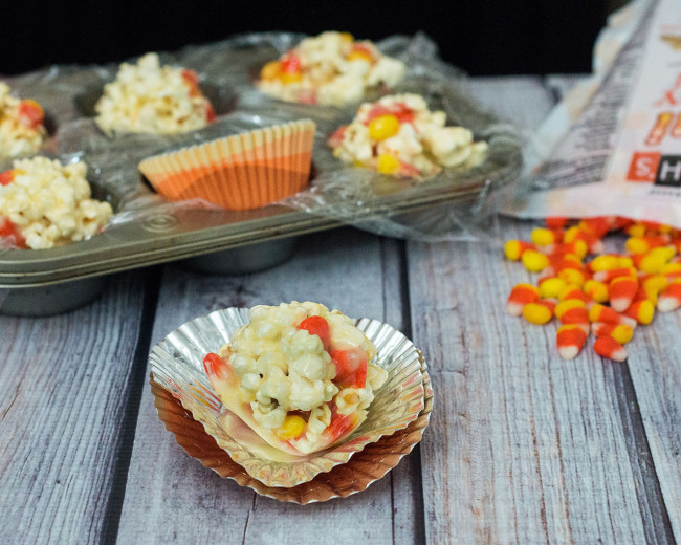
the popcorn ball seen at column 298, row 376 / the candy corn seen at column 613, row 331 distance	14.7 centimetres
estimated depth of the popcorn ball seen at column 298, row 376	36.0 centimetres
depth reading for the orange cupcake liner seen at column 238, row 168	46.1 centimetres
